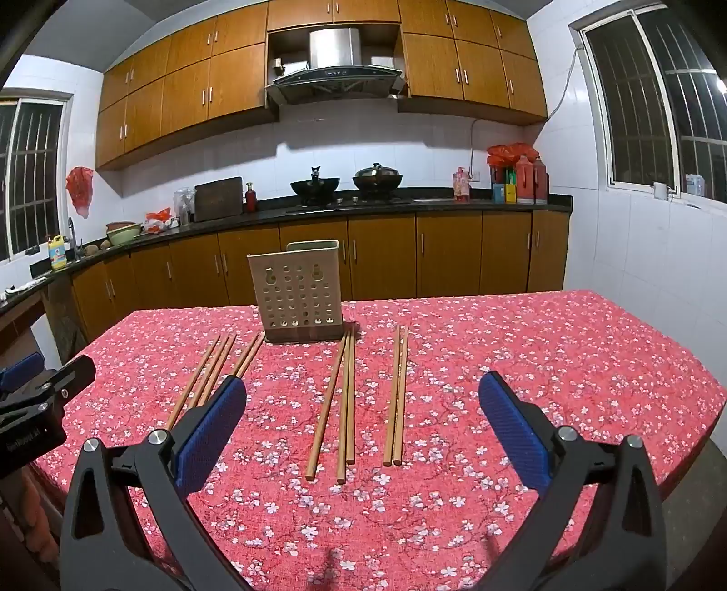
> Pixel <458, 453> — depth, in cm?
Roughly 21.3cm from the viewpoint.
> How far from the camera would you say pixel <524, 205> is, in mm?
Roughly 1496mm from the viewpoint.
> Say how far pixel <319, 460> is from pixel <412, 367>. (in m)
They're about 0.174m apart.
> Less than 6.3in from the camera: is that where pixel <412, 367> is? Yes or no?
No
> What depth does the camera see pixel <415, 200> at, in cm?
Roughly 174.2cm.
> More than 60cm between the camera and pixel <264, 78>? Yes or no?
Yes
